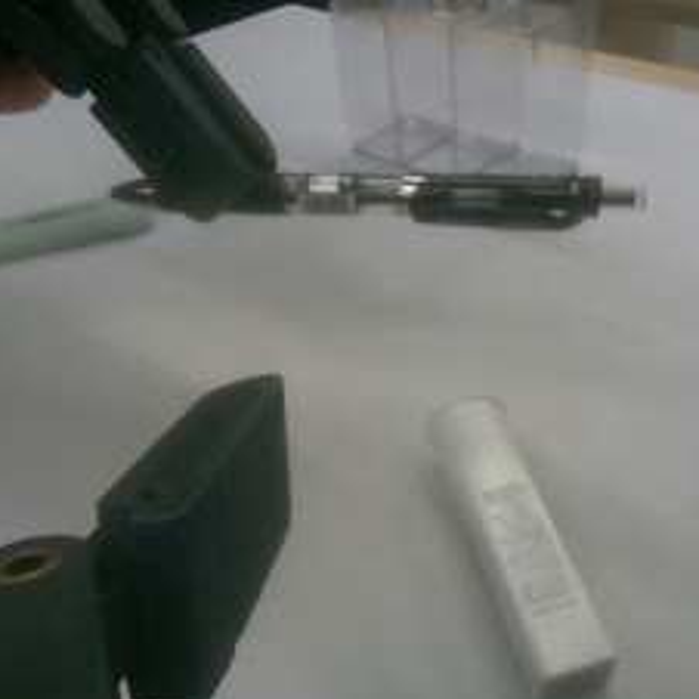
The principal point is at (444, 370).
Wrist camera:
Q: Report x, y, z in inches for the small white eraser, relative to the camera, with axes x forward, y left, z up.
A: (6.3, -1.0, -2.4)
